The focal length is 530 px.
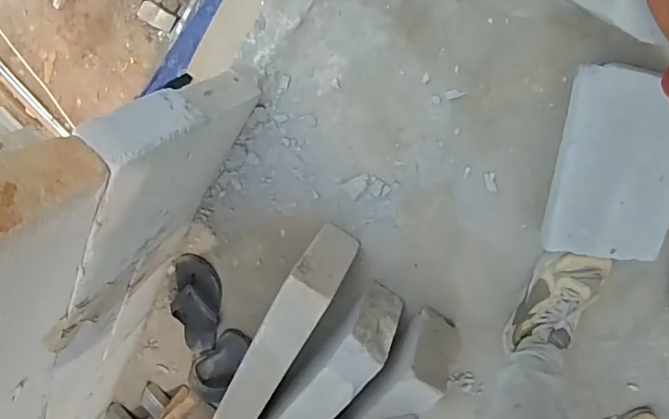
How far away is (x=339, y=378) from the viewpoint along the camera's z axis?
33.32 inches

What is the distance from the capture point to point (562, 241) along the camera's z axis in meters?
0.773

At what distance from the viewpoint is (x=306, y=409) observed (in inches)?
35.88

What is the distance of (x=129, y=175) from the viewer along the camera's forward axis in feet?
1.843

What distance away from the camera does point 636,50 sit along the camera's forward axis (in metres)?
0.678

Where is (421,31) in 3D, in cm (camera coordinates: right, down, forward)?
(13.1, -28.1, 79.0)

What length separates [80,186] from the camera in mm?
472

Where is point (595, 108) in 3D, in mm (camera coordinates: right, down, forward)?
(372, -146, 681)

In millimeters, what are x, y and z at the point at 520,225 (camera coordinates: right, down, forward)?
(319, 29, 872)

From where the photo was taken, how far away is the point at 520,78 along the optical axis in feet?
2.549

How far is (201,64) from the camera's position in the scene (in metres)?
2.018

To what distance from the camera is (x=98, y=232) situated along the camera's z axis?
0.573 metres
